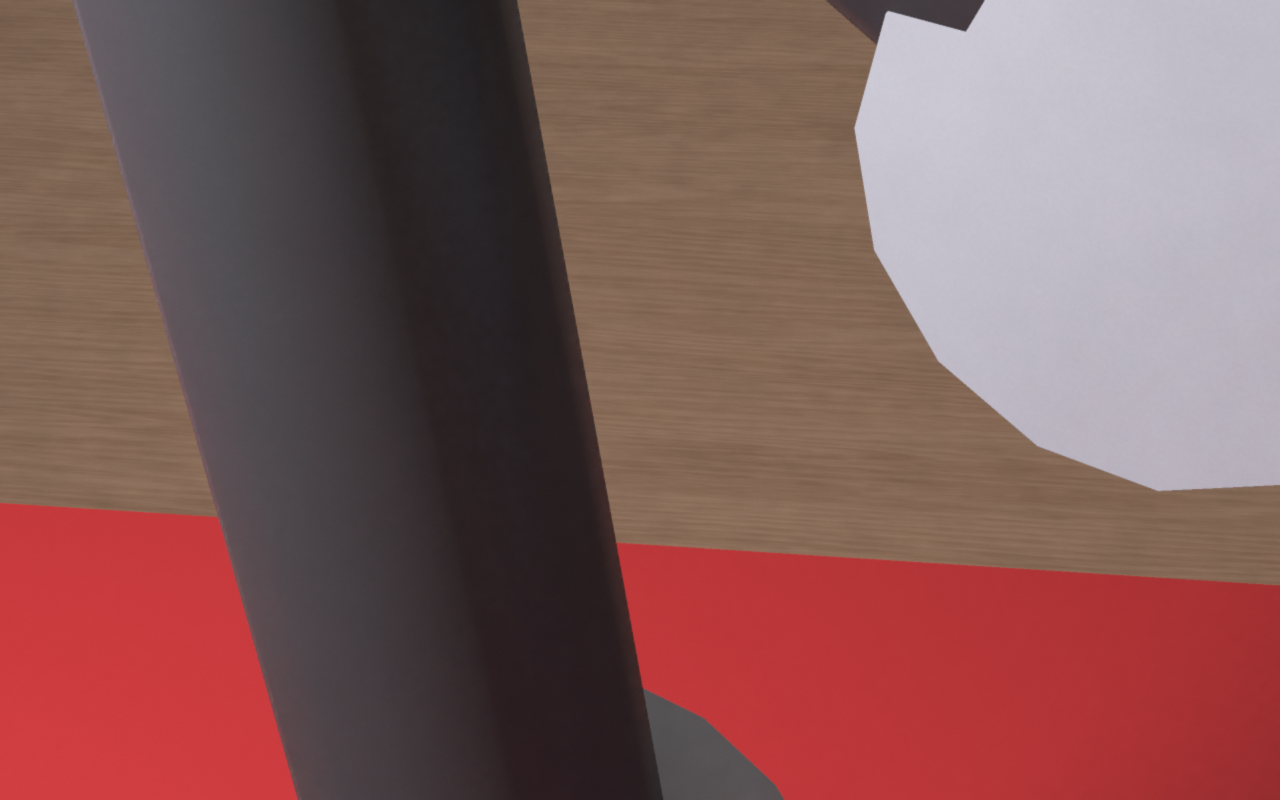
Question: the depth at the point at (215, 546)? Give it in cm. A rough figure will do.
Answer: approx. 92 centimeters

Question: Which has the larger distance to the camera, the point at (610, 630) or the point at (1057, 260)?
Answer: the point at (610, 630)

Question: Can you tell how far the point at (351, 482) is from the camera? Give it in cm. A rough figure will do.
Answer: approx. 42 centimeters

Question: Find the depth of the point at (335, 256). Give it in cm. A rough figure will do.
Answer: approx. 40 centimeters

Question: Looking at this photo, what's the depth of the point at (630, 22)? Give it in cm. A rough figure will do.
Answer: approx. 311 centimeters

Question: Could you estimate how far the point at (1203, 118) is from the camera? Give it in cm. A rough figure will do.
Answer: approx. 34 centimeters

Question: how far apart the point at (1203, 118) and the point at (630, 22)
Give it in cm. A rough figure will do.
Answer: approx. 281 centimeters

